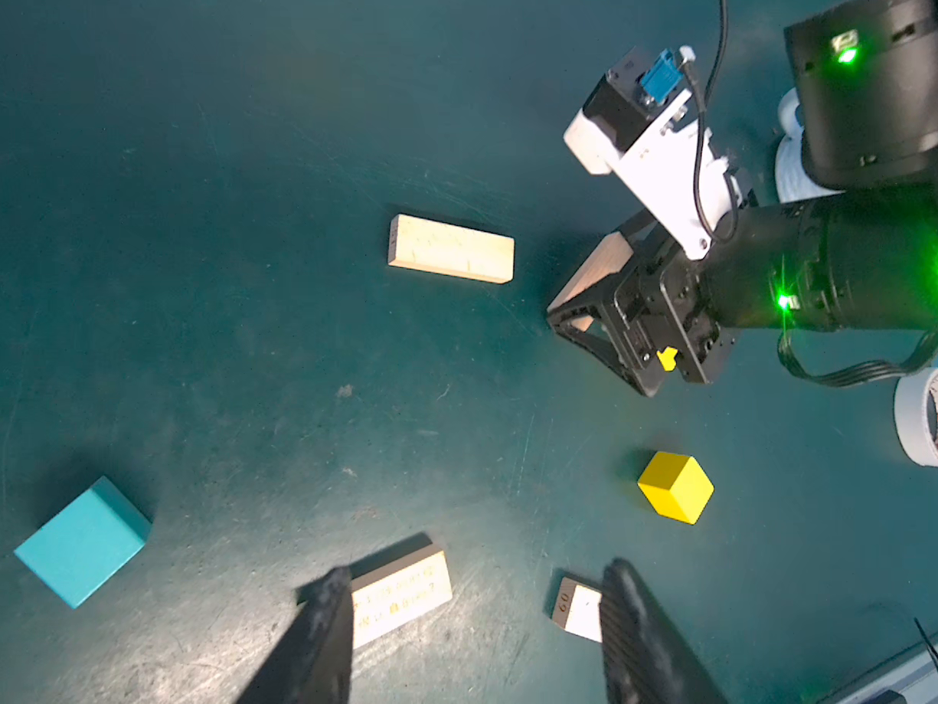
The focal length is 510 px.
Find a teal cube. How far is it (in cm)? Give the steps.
Pixel: (76, 552)
Edges: (59, 513), (113, 573)
Size in the image = √((113 − 59)² + (573 − 513)²) = 81 px
Real size ≈ 3.0 cm
Depth = focal length × real size ÷ size in the image = 510 × 3.0 ÷ 81 = 18.9 cm
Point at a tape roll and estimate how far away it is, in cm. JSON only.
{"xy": [933, 411], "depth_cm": 51.8}
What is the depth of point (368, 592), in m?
0.25
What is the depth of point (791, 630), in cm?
41.0
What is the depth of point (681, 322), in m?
0.24
